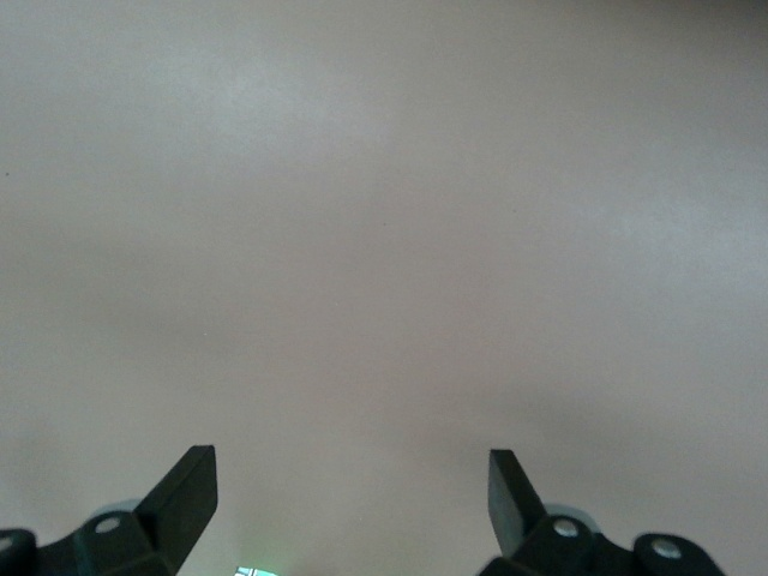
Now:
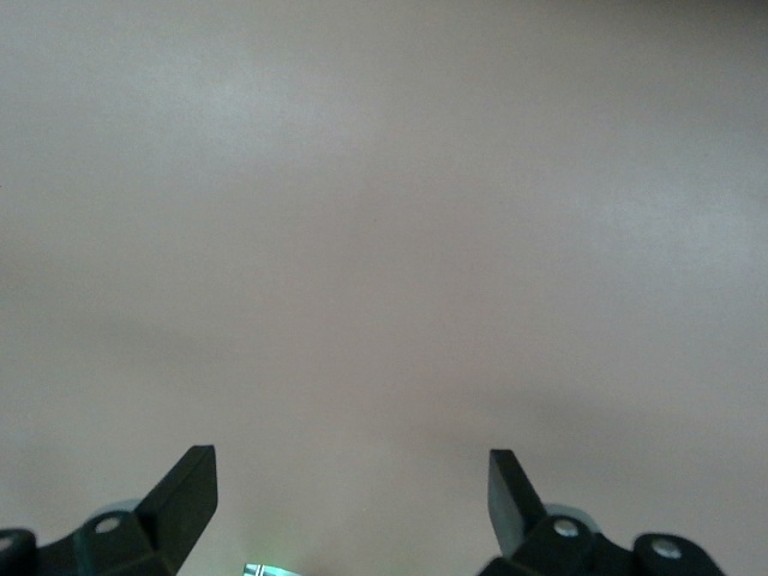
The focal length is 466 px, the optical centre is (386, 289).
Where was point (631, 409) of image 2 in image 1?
[641, 429]
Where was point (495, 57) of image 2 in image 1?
[515, 60]
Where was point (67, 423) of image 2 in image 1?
[65, 415]
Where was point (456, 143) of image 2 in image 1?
[471, 148]
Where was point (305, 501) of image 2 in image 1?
[301, 506]
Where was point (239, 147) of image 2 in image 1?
[249, 143]
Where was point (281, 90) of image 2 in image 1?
[294, 87]
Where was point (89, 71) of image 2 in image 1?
[101, 61]
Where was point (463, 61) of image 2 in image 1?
[482, 64]
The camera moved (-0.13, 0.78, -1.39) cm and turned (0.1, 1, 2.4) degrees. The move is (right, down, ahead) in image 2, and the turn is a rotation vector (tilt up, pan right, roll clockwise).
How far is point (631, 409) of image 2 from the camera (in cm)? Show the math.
Same point in image 1: (641, 429)
Lens distortion: small
Without the rotation = (641, 429) rotated by (-0.1, -1, -2.4) degrees = (636, 418)
Parallax in y = 418 - 409 = 9 px, too small to triangulate
Depth by eye: about 58.6 cm
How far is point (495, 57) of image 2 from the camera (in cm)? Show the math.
Same point in image 1: (515, 60)
Lens distortion: small
Without the rotation = (515, 60) rotated by (-0.1, -1, -2.4) degrees = (497, 57)
Parallax in x = 497 - 495 = 2 px, too small to triangulate
Depth by eye: about 53.6 cm
